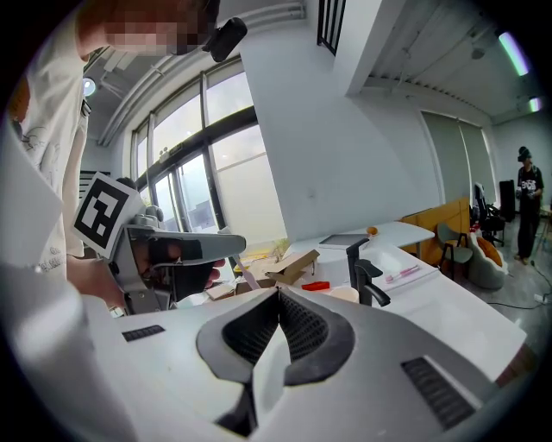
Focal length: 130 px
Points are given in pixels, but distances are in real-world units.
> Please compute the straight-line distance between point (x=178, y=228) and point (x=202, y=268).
259.6 centimeters
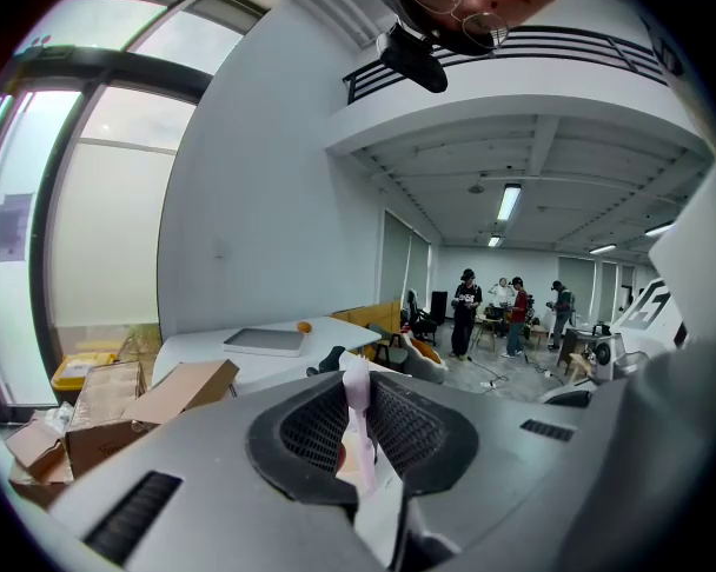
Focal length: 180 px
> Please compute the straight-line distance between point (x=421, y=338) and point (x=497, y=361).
166.7 centimeters
